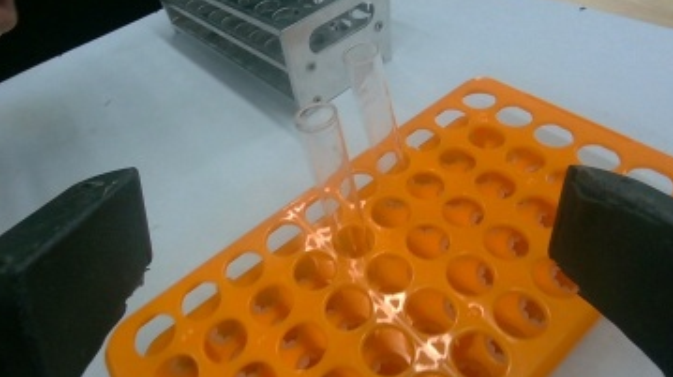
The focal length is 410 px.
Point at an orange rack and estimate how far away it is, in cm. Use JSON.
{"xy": [437, 321], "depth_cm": 15.6}
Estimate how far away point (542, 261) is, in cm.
16.1
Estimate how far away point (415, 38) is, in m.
0.37
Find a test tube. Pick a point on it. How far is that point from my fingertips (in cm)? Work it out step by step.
Where the fingertips would meet: at (352, 207), depth ≈ 11.2 cm
Test tube: at (315, 117), depth ≈ 13.5 cm
Ahead = object depth − fingertip depth = 13.5 − 11.2 = 2.3 cm
Right of the fingertips ≈ -1.0 cm
Down from the fingertips ≈ -2.8 cm
Total distance = √(ahead² + right² + down²) = √(2.3² + (-1.0)² + (-2.8)²) = 3.8 cm
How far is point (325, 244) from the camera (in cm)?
18.2
